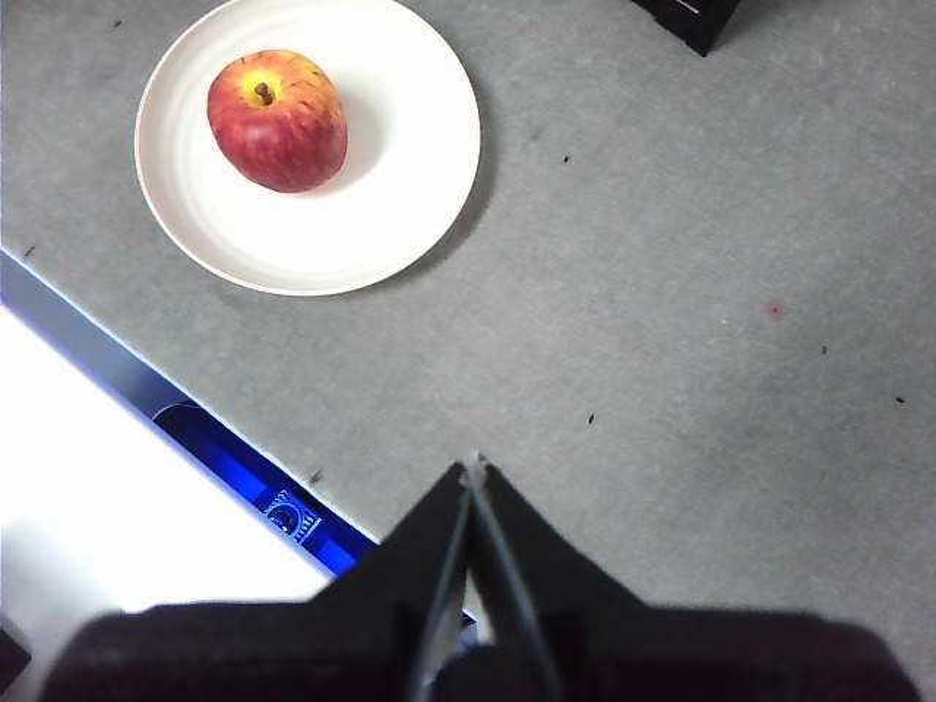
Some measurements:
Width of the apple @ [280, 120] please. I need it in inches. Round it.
approx. 3 inches
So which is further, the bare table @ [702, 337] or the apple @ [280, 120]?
the bare table
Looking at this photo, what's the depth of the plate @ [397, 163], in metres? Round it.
approx. 0.41 metres
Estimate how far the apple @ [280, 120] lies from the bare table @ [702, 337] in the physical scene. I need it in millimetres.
approx. 268 millimetres
